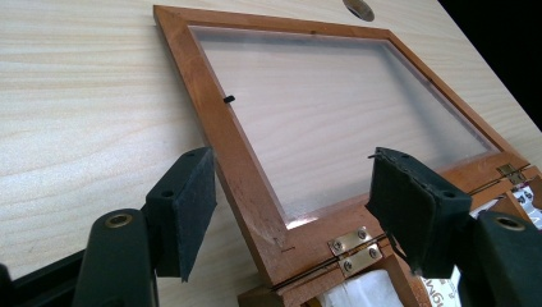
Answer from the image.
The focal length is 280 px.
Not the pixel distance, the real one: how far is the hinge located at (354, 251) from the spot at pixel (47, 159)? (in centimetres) about 15.2 centimetres
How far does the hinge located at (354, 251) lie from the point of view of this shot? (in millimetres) about 122 millimetres
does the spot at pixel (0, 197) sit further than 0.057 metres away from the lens yes
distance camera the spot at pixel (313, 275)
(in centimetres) about 11.1 centimetres
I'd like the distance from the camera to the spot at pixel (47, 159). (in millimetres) about 134 millimetres
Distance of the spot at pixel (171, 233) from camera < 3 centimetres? no
